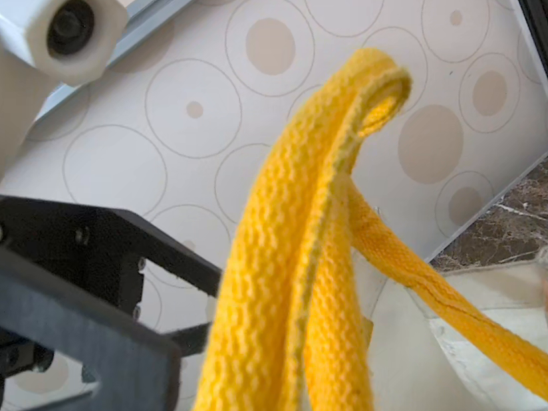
(1) How far away from the viewer does the spot at (109, 42) sit, in inches?
Solution: ~7 inches
(2) delta depth the spot at (153, 60) vs the spot at (34, 213), in inches?
Solution: ~15 inches
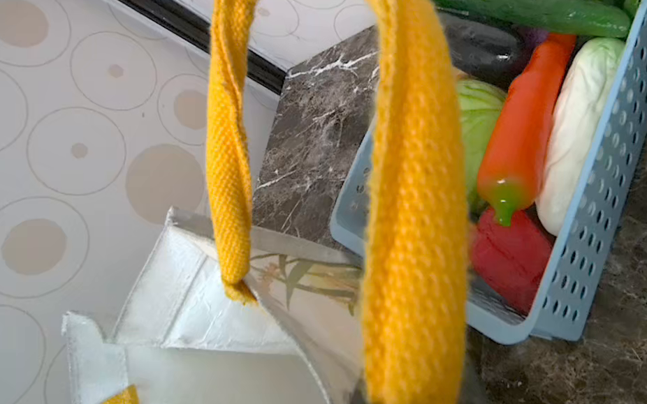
(3) How far away from the viewer does the spot at (288, 42) sit, in inches?
Solution: ~29 inches
